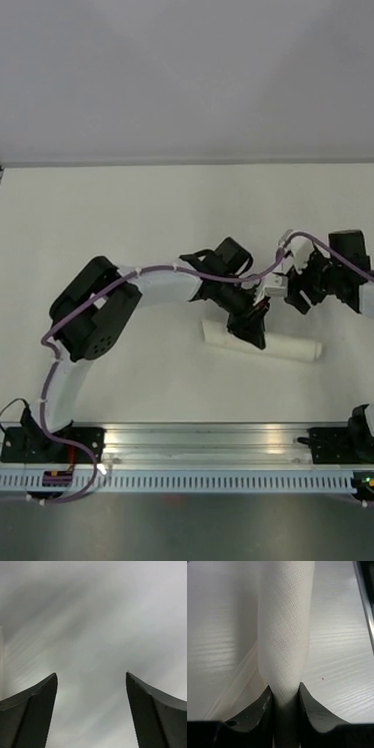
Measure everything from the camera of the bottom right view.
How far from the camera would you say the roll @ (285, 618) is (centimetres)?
approx. 12.3 centimetres
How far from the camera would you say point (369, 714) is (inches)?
approx. 8.6 inches
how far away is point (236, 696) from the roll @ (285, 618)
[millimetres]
approx. 80 millimetres
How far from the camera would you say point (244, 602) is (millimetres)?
approx. 174 millimetres
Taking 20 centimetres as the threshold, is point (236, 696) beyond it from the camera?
no
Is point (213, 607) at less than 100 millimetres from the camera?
no
